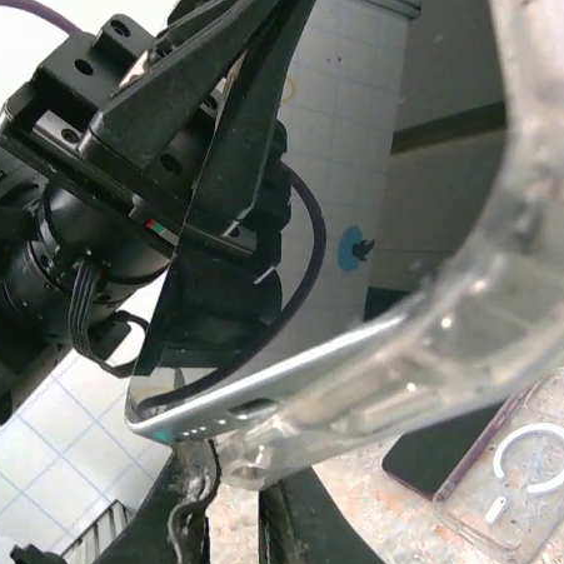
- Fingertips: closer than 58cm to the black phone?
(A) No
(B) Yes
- B
